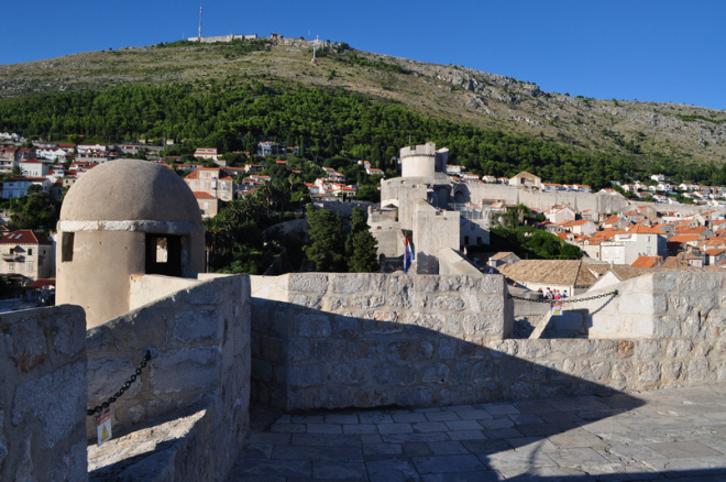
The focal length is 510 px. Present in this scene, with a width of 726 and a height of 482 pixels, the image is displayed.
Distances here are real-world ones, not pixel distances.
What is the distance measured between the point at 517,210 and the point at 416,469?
65.9 metres

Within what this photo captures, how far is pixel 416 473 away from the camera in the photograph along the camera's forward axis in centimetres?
314

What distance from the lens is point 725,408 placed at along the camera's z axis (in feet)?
14.1

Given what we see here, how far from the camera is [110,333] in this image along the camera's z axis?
8.66 feet

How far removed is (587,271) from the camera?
30609mm

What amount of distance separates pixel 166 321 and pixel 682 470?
10.4 feet

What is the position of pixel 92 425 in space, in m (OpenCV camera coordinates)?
(-1.39, 0.95, 2.64)

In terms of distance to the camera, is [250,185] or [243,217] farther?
[250,185]

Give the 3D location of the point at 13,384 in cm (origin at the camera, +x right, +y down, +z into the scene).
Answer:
(-95, 39, 140)

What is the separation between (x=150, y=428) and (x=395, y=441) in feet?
5.71

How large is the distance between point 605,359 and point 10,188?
2969 inches

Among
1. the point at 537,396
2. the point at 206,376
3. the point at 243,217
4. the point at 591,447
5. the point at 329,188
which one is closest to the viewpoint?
the point at 206,376

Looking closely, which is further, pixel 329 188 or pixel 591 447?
pixel 329 188

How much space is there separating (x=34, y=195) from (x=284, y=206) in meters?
28.1

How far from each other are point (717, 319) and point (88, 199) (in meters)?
6.42

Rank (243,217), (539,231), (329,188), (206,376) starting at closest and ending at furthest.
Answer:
1. (206,376)
2. (243,217)
3. (539,231)
4. (329,188)

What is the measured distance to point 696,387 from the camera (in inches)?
193

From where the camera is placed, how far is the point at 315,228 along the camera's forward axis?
43750 millimetres

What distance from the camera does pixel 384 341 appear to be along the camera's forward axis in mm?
4332

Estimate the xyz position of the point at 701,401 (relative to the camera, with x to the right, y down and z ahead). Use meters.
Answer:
(2.99, 1.41, 4.52)

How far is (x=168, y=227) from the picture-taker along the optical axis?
5438 millimetres

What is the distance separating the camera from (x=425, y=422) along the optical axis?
405cm

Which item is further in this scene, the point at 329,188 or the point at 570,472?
the point at 329,188
